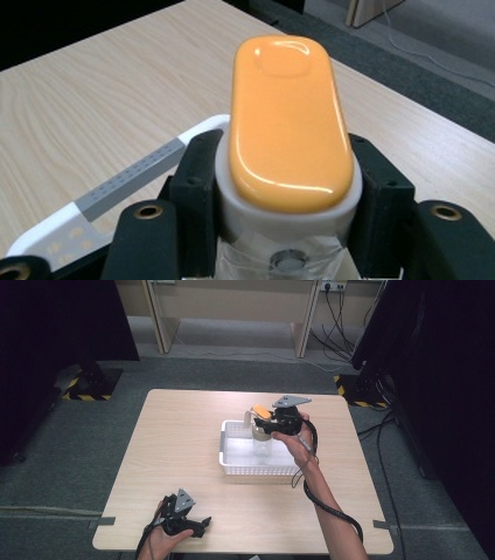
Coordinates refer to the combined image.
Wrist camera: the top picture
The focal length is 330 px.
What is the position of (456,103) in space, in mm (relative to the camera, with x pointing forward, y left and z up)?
(1305, -823, 145)

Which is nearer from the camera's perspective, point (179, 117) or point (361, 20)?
point (179, 117)

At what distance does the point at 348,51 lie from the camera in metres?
1.534

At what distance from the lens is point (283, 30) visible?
1.652 metres

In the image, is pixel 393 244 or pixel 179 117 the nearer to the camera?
pixel 393 244

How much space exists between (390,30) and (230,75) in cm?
152.1

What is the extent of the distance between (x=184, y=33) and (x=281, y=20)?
4.394ft

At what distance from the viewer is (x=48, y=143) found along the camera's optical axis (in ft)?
1.112

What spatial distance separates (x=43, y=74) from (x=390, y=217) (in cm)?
45.9

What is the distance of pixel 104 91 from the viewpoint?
39.3 cm

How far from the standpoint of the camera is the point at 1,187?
304 mm

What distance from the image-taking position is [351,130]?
13.87 inches

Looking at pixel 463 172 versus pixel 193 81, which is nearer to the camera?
pixel 463 172

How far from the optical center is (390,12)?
176.1cm

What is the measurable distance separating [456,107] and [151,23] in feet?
4.077

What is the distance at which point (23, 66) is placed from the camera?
1.391 feet

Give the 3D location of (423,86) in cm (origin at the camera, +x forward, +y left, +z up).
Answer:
(137.2, -73.2, 22.2)
